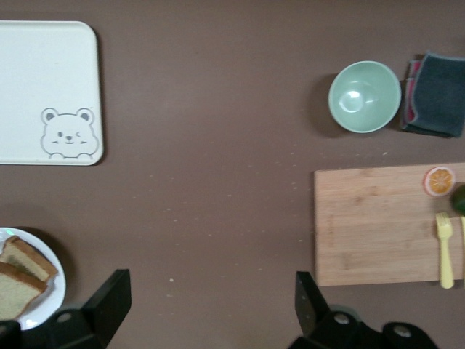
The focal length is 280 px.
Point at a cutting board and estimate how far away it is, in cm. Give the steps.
Location: (375, 222)
Edge pixels: (388, 167), (393, 282)
Apparent size = √((393 - 388)² + (282 - 167)²) = 115 px
Actual size ≈ 23.6 cm
Depth = focal length · actual size / apparent size = 280 · 23.6 / 115 = 57.5 cm
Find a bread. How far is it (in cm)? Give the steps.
Location: (18, 254)
Edge pixels: (4, 246), (57, 272)
Apparent size = √((57 - 4)² + (272 - 246)²) = 59 px
Actual size ≈ 11.5 cm
Depth = focal length · actual size / apparent size = 280 · 11.5 / 59 = 54.6 cm
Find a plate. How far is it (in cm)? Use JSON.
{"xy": [47, 303], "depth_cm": 58.6}
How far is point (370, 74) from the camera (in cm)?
49.0
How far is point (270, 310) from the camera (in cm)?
59.9
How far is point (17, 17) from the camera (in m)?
0.53
